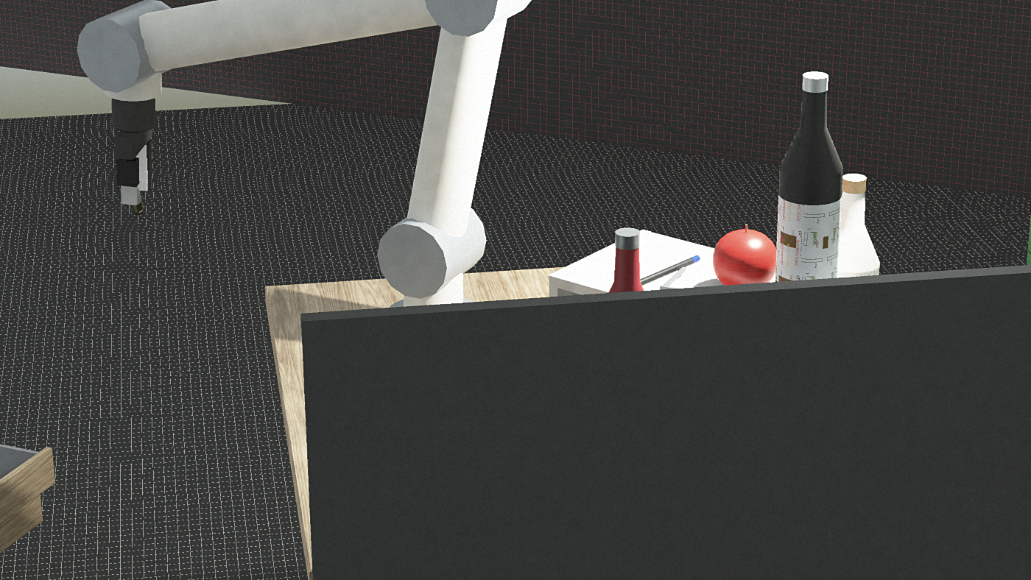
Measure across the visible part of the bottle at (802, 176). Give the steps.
Actual span: about 7.5 cm
Edges: (779, 176), (841, 178)
Span in pixels = sqrt((841 - 779)^2 + (178 - 176)^2) = 62 px
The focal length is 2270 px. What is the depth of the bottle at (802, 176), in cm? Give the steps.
Distance = focal length * actual span / span in pixels = 2270 * 7.5 / 62 = 274.6 cm
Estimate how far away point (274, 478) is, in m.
4.825
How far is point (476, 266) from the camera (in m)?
5.963
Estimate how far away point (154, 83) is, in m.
3.249
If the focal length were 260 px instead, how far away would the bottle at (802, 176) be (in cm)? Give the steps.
Distance = focal length * actual span / span in pixels = 260 * 7.5 / 62 = 31.5 cm
